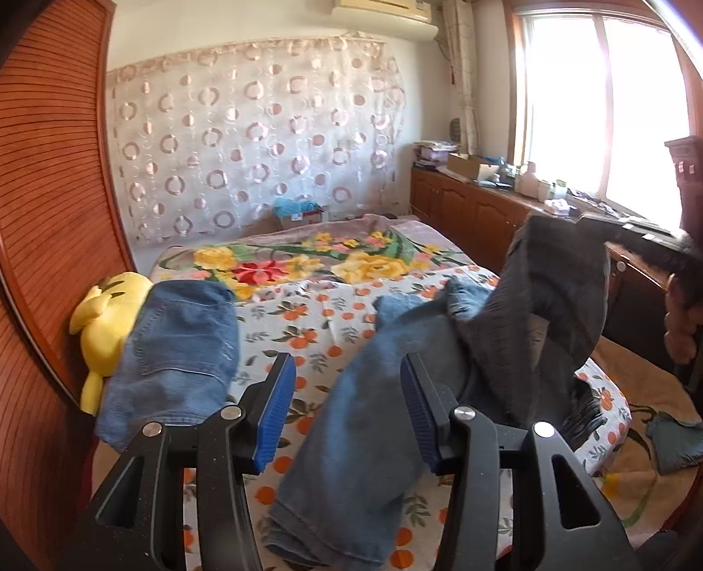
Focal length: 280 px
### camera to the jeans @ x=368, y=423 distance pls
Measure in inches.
8.7 inches

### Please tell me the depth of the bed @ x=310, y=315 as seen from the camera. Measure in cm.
41.9 centimeters

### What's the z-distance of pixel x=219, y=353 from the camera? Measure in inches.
11.2 inches

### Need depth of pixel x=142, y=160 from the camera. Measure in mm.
1365 millimeters

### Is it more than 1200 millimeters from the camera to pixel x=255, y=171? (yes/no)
yes

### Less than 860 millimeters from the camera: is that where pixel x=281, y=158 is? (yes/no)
no

